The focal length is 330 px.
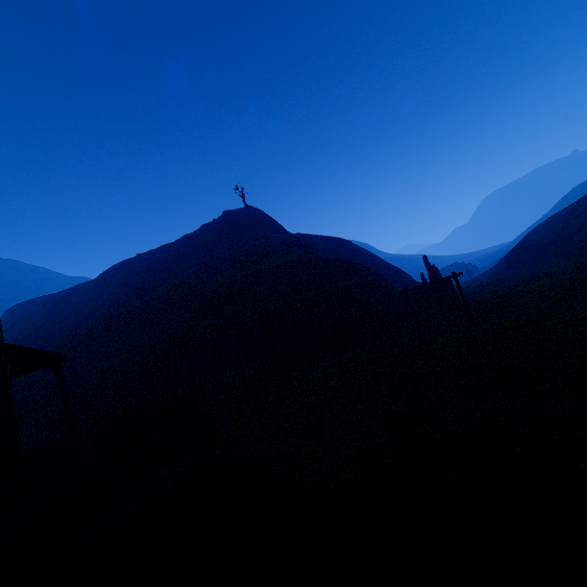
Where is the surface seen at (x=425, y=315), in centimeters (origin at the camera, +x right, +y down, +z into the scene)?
(853, 138, 2198)

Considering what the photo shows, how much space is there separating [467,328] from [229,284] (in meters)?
17.1

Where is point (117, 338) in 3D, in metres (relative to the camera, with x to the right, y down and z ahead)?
(-14.98, 3.77, 27.86)

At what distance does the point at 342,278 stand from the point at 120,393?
15867 millimetres

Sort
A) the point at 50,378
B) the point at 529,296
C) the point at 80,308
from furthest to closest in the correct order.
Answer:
the point at 80,308, the point at 50,378, the point at 529,296

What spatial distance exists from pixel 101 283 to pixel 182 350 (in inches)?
1640

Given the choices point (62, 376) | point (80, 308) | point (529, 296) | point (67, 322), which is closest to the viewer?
point (62, 376)

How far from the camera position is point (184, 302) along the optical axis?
26051mm

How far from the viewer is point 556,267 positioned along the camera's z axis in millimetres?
28465

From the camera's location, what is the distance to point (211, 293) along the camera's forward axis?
85.6ft

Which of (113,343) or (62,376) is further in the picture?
(113,343)

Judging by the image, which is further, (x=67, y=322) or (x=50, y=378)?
(x=67, y=322)

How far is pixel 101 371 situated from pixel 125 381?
5035mm

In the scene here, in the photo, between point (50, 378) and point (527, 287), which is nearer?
point (527, 287)

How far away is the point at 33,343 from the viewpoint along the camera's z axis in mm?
40507

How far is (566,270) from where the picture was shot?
23767 millimetres

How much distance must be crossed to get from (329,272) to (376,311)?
4.91m

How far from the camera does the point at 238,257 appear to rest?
34.2m

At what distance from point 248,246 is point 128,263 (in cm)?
2389

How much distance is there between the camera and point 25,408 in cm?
2135

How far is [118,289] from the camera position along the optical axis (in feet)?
159

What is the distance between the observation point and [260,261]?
30.6 meters

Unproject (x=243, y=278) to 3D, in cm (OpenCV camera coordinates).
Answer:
(-387, -115, 2547)
